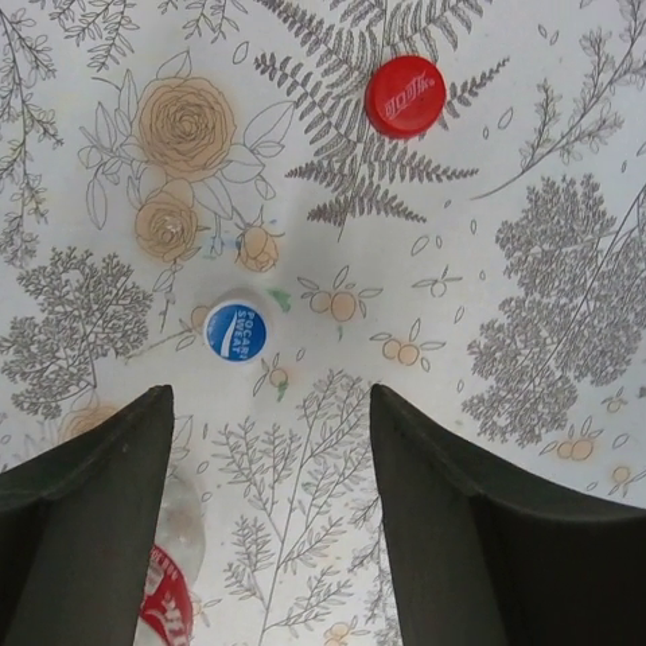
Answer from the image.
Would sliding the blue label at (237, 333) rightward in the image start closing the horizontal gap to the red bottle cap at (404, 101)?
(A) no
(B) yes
B
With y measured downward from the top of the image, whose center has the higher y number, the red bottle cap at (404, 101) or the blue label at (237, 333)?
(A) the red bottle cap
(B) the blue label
B
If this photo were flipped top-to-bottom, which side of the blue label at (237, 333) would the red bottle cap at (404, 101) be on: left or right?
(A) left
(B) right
B
